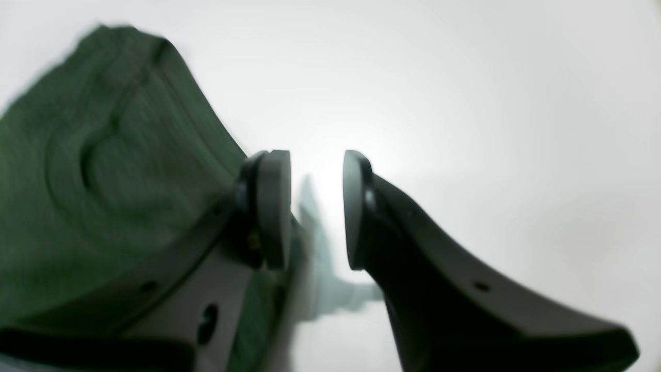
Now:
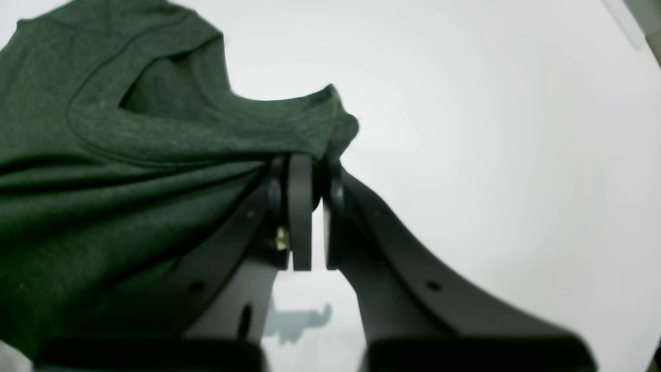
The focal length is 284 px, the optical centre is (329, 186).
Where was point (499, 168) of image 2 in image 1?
[600, 231]
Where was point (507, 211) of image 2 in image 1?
[609, 290]
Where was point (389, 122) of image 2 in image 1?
[437, 180]
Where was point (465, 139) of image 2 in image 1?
[548, 193]
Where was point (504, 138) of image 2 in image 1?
[609, 187]
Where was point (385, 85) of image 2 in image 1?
[431, 129]
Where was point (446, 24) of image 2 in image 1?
[523, 29]
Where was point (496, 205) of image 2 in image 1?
[593, 283]
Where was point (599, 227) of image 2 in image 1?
out of view
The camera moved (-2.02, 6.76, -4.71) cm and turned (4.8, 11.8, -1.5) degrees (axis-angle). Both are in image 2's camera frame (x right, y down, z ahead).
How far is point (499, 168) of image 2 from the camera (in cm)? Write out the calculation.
Same point in image 1: (600, 231)
Lens distortion: small
Without the rotation = (600, 231) rotated by (-4.8, -11.8, 1.5) degrees = (507, 253)
Disparity in y = 253 − 168 = 85 px
Pixels from centre = 253 − 186 = 67 px
Depth = (focal length × move down − pixels from centre × move ahead) / disparity = (284 × 6.76 − 67 × (-4.71)) / 85 = (1919.84 − (-315.57)) / 85 = 2235.41 / 85 = 26.3 cm
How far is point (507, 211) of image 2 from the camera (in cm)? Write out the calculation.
Same point in image 1: (609, 290)
Lens distortion: small
Without the rotation = (609, 290) rotated by (-4.8, -11.8, 1.5) degrees = (516, 305)
Disparity in y = 305 − 211 = 94 px
Pixels from centre = 305 − 186 = 119 px
Depth = (focal length × move down − pixels from centre × move ahead) / disparity = (284 × 6.76 − 119 × (-4.71)) / 94 = (1919.84 − (-560.49)) / 94 = 2480.33 / 94 = 26.4 cm
